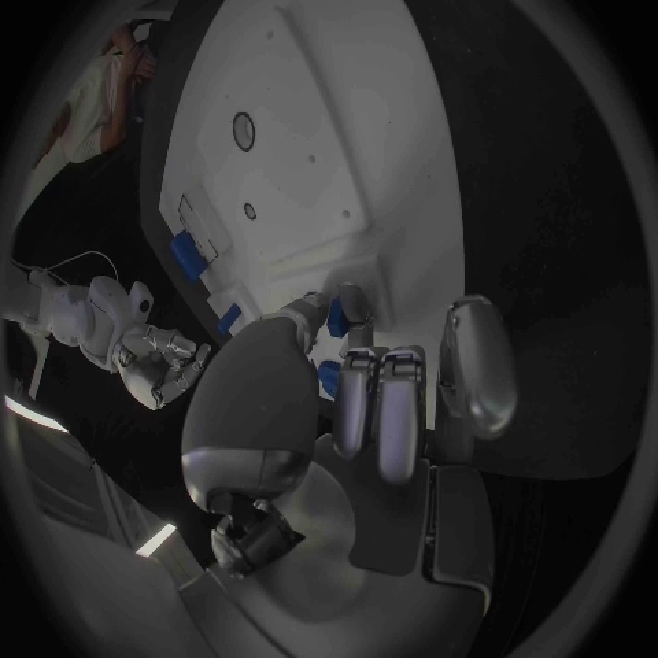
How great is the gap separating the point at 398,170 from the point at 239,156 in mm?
107

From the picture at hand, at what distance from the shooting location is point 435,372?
5.96 inches

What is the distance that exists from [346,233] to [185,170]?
202mm

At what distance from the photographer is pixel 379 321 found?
137 mm

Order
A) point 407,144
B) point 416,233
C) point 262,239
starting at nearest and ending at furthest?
1. point 407,144
2. point 416,233
3. point 262,239

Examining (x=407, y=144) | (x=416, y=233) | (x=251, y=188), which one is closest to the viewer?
(x=407, y=144)

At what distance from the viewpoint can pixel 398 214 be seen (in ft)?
0.30

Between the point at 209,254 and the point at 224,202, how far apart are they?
6.0 cm

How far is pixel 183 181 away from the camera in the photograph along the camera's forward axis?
0.500 ft

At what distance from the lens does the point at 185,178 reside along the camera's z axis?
0.485 ft

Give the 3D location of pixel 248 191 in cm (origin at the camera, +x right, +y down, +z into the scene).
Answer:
(-6.3, -8.4, 11.6)

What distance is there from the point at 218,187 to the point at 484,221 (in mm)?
209

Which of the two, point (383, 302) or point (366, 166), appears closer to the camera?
point (366, 166)

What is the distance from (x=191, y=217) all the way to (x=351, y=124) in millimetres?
186

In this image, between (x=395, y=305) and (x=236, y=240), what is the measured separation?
168 mm

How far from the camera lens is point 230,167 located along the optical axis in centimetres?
10.8

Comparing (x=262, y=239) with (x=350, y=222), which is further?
(x=262, y=239)

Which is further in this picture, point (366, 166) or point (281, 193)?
point (281, 193)

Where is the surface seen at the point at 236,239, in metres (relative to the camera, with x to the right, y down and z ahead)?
(-0.102, -0.078, 0.174)

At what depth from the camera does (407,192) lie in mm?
82

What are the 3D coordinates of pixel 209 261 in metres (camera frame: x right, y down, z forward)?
(-0.149, -0.067, 0.190)

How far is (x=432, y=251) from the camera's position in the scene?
9.4 centimetres

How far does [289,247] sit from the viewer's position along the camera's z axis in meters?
0.14
